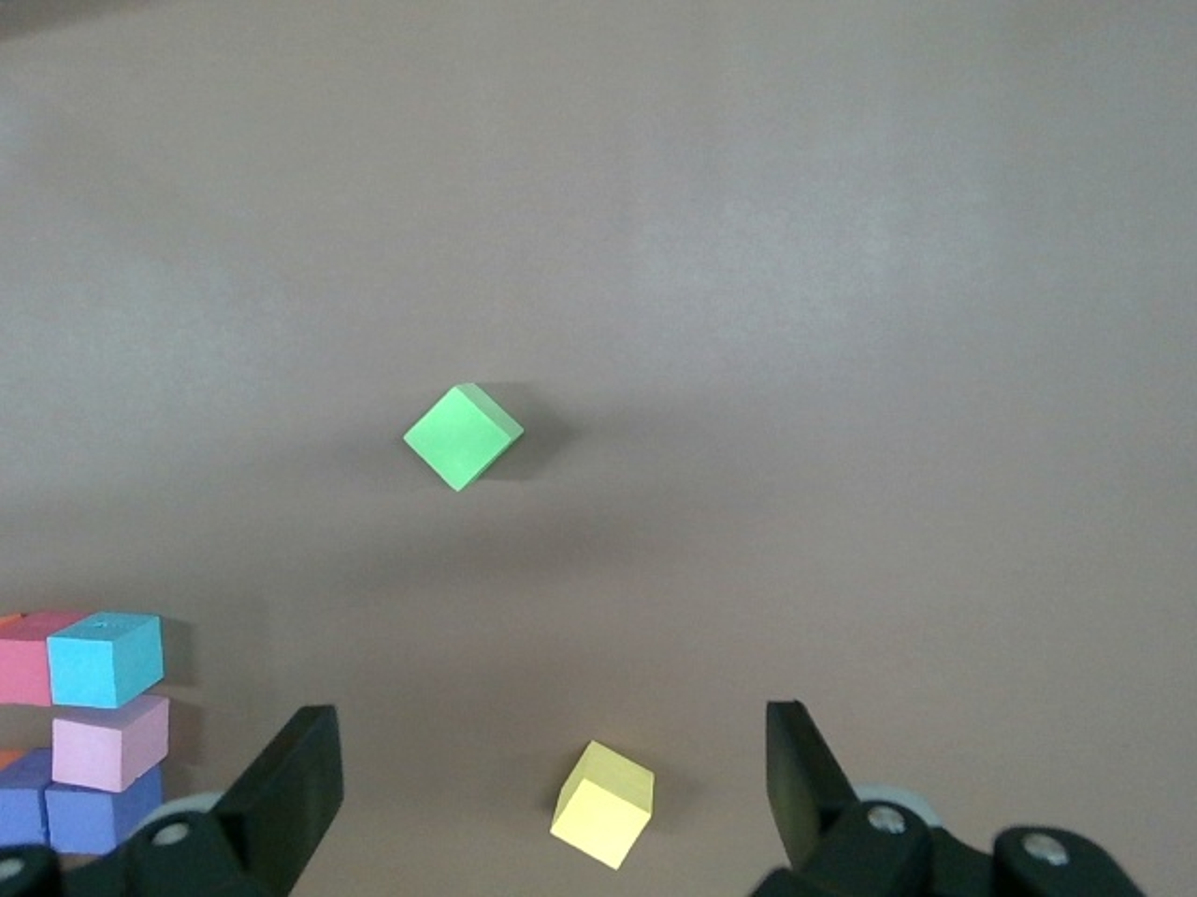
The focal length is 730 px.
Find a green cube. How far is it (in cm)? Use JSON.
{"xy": [462, 436], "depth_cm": 54.2}
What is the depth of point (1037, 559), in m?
0.583
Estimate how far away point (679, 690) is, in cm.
62.6
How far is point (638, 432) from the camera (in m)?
0.596
